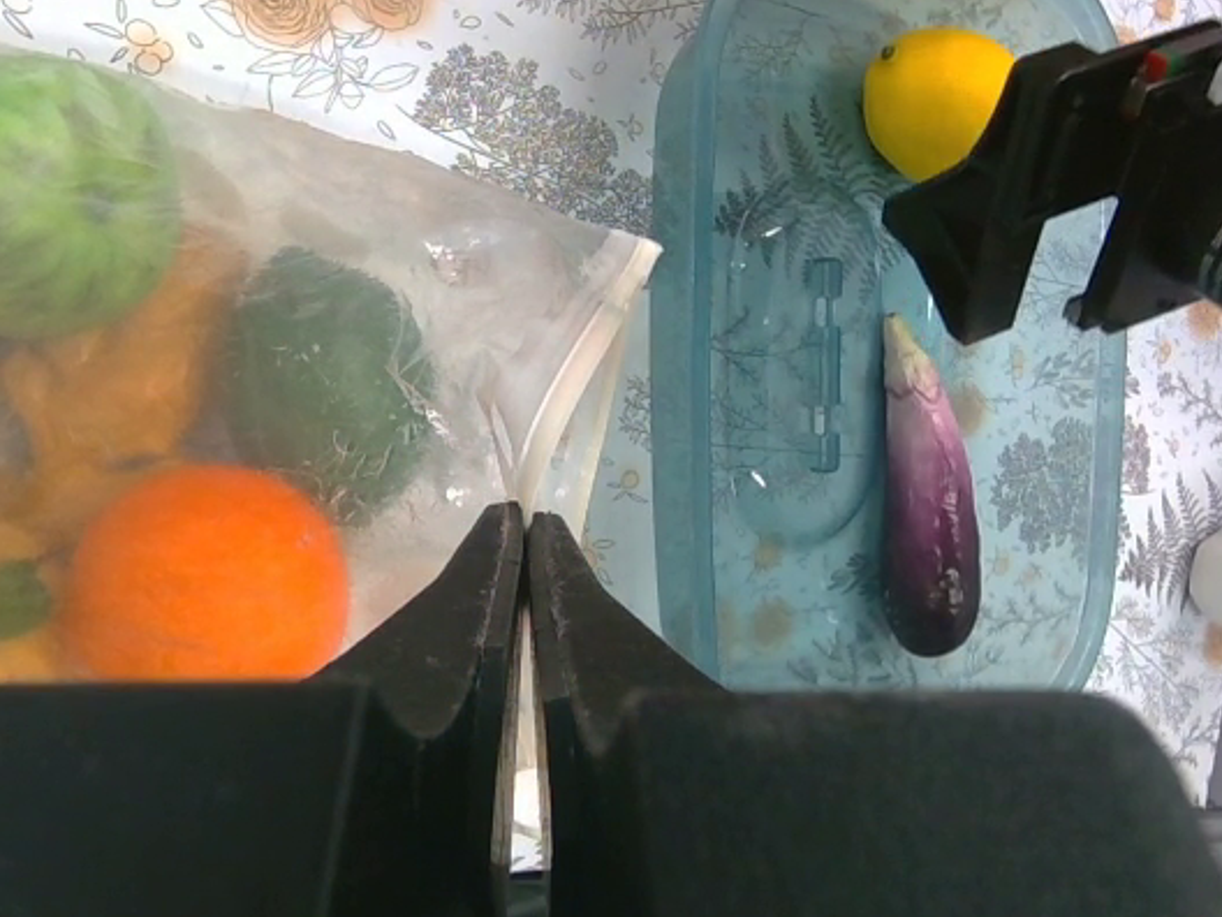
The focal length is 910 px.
If the image were displayed upside down on a monitor, which of the lemon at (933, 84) or the eggplant would a viewer see further up the screen?
Answer:
the eggplant
If a level laser beam moves upward across the image from its bottom, which of the eggplant or the lemon does it cross first?
Answer:
the eggplant
Should a person facing the camera turn left to look at the eggplant?
Answer:
yes
If a hook dragged the eggplant horizontally until it reached the nearer side edge of the picture, would it move left or right?
Answer:
right
